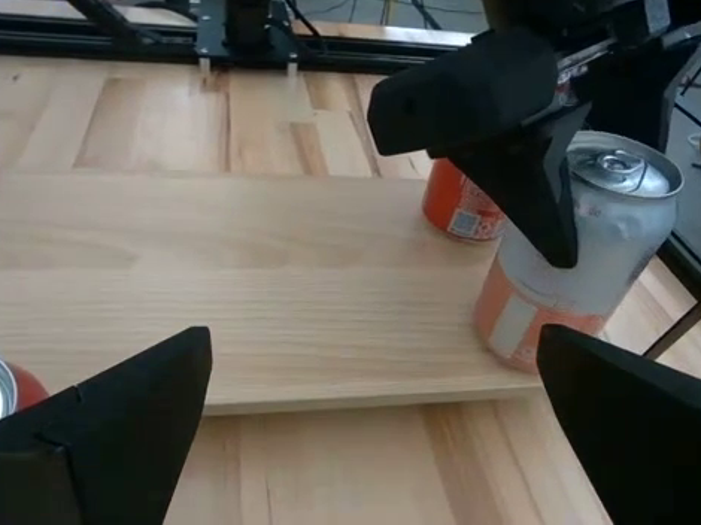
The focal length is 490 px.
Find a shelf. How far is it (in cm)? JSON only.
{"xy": [236, 288], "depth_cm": 30.2}
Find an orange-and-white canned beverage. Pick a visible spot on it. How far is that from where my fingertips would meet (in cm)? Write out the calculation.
Where the fingertips would meet: at (382, 342), depth: about 10.9 cm
Orange-and-white canned beverage: at (561, 276), depth: about 23.4 cm
Forward = object depth - fingertip depth = 23.4 - 10.9 = 12.5 cm
Right of the fingertips: about 9.9 cm
Down from the fingertips: about -1.1 cm
Distance = sqrt(forward^2 + right^2 + down^2) = sqrt(12.5^2 + 9.9^2 + (-1.1)^2) = 16.0 cm
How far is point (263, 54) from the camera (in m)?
0.600
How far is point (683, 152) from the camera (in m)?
2.387
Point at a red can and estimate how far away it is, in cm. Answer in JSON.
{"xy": [458, 211], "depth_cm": 33.4}
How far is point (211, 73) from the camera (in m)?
0.593
